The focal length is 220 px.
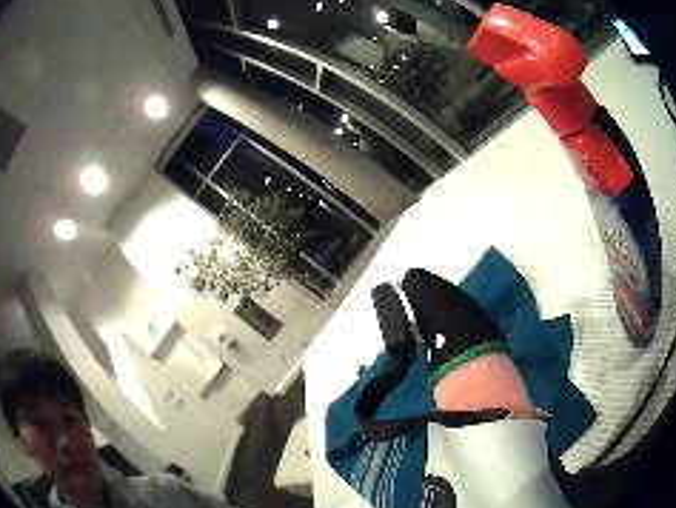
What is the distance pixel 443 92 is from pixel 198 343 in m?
4.513

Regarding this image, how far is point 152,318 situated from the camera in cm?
273.5

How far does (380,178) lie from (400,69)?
1285 mm

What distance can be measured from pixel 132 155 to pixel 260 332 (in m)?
3.423

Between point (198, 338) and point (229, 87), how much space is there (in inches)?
143.03

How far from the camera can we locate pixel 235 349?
2.842 meters

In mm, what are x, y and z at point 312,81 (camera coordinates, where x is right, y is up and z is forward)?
(-279, 2057, 2173)

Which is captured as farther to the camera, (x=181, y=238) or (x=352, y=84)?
(x=181, y=238)

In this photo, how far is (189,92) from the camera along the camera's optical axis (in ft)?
8.342

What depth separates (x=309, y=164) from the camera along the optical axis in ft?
9.084

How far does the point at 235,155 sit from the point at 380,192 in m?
2.713

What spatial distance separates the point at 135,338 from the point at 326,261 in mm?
3579

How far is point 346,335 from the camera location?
665mm

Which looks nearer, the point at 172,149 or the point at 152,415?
the point at 152,415

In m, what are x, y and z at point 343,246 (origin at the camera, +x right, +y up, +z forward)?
(0.103, 0.126, 3.836)

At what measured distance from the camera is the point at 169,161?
3105mm

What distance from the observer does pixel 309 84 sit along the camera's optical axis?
7.101 ft

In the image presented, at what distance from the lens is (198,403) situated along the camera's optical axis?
2655 mm

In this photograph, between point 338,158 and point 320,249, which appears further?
point 320,249

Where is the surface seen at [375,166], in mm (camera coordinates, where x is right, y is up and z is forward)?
(478, 1102, 2669)

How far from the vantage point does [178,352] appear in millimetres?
2809
